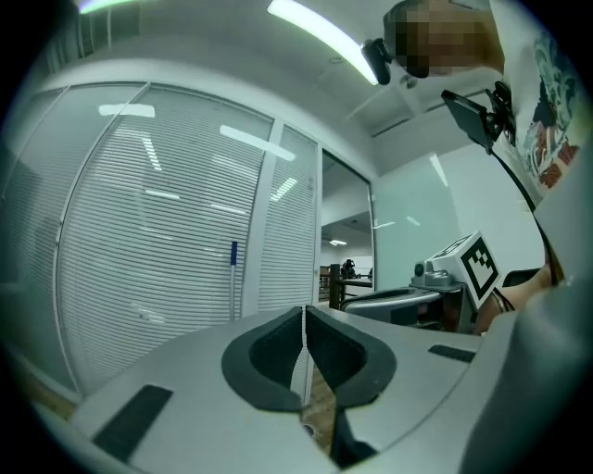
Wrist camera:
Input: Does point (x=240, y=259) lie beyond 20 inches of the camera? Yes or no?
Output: yes
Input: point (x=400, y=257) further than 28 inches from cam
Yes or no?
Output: yes
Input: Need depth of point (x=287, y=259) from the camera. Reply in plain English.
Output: By my estimate, point (x=287, y=259) is 35.8 inches from the camera.
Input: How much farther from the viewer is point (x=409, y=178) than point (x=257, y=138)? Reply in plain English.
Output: The extra depth of point (x=409, y=178) over point (x=257, y=138) is 14.5 inches.
